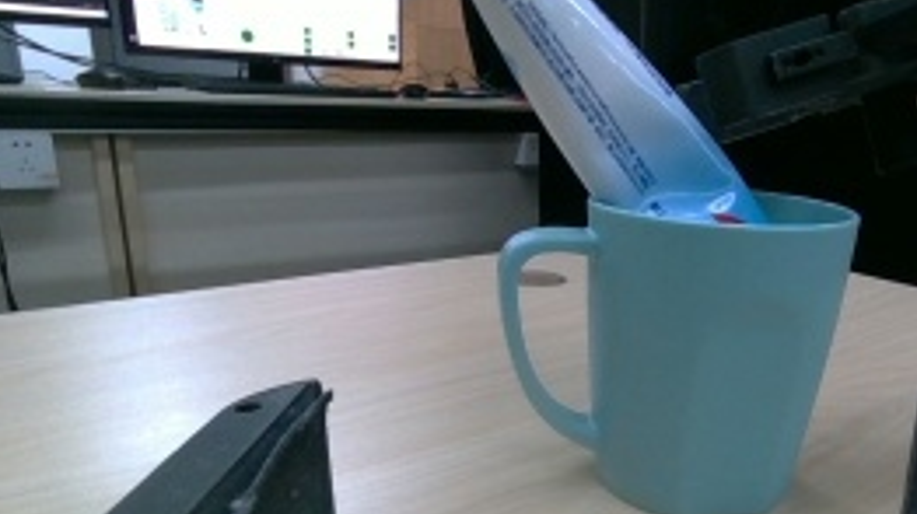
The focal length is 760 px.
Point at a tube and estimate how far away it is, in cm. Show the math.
Pixel: (649, 159)
Opposite edges: (549, 128), (644, 63)
Apparent size = √((644 − 549)² + (128 − 63)²) = 115 px
Actual size ≈ 3.7 cm
Distance from the camera = focal length × actual size ÷ apparent size = 760 × 3.7 ÷ 115 = 24.5 cm
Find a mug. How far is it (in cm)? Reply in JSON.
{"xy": [715, 295], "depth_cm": 22.6}
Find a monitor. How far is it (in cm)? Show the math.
Pixel: (260, 12)
Opposite edges: (120, 17), (400, 17)
Apparent size = 400 − 120 = 280 px
Actual size ≈ 58.2 cm
Distance from the camera = focal length × actual size ÷ apparent size = 760 × 58.2 ÷ 280 = 158.0 cm
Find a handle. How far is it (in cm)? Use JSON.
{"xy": [575, 243], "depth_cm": 24.1}
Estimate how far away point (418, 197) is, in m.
1.702
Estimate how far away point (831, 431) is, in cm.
32.9
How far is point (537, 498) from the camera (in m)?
0.264
